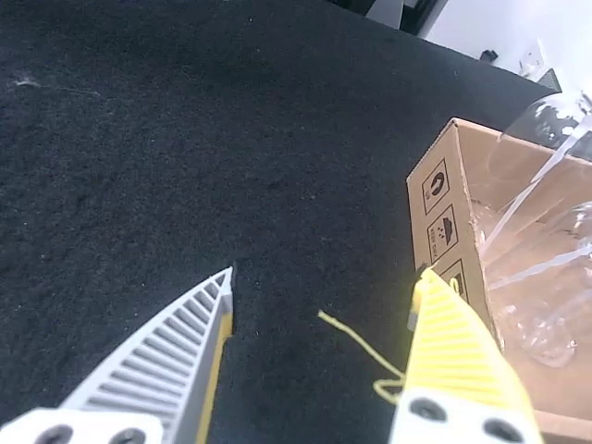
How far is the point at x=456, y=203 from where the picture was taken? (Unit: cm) about 20.1 centimeters
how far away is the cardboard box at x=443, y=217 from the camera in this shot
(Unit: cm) about 21.1 centimeters
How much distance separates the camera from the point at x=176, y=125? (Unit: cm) about 25.0 centimeters
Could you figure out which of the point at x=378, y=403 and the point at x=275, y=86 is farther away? the point at x=275, y=86
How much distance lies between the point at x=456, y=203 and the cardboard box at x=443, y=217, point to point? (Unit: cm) about 1.2 centimeters
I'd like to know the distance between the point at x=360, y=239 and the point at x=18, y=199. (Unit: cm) about 17.1 centimeters
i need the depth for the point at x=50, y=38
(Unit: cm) about 26.8 centimeters
